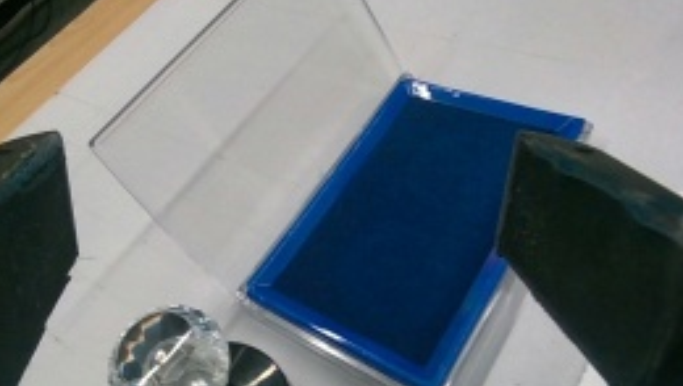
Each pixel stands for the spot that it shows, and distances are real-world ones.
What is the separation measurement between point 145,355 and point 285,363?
0.079 m

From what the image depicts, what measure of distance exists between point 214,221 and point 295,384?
7.0 cm

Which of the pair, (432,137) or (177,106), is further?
(432,137)

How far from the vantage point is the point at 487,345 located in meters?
0.211

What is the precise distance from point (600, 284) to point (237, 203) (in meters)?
0.168

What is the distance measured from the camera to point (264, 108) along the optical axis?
23.8cm

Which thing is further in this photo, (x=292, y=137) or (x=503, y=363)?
(x=292, y=137)

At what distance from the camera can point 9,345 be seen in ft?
0.240

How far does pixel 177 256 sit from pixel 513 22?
0.702 ft

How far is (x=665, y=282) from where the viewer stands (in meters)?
0.076

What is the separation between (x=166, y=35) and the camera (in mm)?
378

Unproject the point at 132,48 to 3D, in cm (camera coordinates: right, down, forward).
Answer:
(-14.4, -10.0, 37.8)

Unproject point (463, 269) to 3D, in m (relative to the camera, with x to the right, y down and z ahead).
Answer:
(0.043, 0.028, 0.215)

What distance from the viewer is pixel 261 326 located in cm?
22.9

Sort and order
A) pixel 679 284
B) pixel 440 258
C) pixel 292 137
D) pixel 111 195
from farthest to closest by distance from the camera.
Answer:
pixel 111 195, pixel 292 137, pixel 440 258, pixel 679 284

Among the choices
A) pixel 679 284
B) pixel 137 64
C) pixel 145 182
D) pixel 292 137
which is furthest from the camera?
pixel 137 64

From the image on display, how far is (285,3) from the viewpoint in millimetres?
237

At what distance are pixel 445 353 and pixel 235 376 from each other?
0.234 ft

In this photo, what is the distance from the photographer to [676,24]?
0.297 m

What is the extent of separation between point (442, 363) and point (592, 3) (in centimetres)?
22.0

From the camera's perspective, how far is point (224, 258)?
0.755 feet

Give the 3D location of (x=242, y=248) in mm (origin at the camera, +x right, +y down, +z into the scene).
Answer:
(-42, 23, 237)
